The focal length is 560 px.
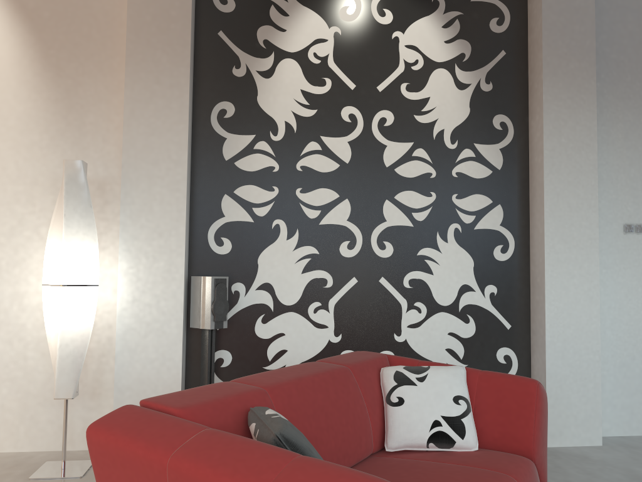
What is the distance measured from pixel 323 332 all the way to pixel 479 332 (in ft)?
3.62

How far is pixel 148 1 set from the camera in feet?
11.6

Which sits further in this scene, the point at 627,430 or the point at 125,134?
the point at 627,430

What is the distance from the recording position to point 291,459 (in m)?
1.34

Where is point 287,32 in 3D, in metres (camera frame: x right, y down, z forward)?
(-0.23, -1.44, 3.86)

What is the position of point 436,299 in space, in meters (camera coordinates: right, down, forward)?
(0.81, 0.41, 3.88)

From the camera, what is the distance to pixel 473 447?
2.37 metres

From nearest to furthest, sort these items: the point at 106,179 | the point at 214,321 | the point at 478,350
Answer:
the point at 214,321
the point at 106,179
the point at 478,350

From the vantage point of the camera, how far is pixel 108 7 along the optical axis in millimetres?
3711

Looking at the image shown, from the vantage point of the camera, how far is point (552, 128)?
3.86 meters

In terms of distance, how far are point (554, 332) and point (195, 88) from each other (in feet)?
9.63

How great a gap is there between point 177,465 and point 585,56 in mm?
3846

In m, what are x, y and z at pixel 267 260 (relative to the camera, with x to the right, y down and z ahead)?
(-0.36, 0.13, 3.75)

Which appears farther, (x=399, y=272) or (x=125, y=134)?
(x=399, y=272)

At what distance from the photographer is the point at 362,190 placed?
386 cm

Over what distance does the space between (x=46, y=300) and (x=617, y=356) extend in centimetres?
385

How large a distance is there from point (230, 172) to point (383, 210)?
42.6 inches

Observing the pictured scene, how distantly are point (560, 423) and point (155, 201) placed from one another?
9.99ft

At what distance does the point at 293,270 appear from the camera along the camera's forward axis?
3.77m

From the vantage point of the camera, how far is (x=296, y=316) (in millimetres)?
3753

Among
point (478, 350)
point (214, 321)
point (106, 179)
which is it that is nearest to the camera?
point (214, 321)

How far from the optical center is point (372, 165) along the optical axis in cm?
388
